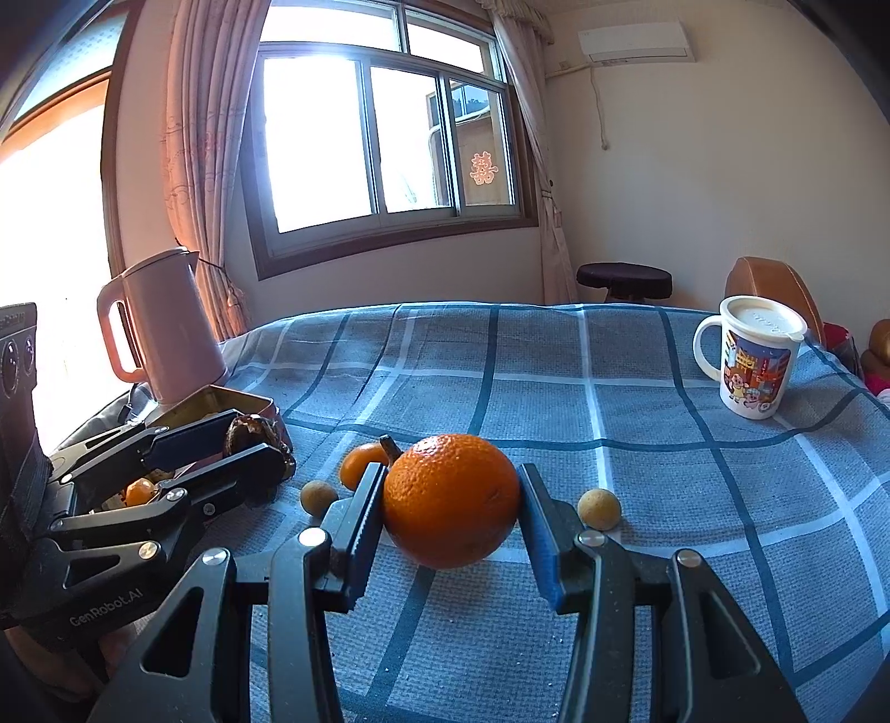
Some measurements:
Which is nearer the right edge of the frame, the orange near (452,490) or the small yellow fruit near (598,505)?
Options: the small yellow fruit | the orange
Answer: the small yellow fruit
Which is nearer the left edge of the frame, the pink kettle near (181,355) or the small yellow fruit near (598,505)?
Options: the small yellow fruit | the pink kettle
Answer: the pink kettle
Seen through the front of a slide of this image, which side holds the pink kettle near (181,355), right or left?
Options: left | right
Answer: left
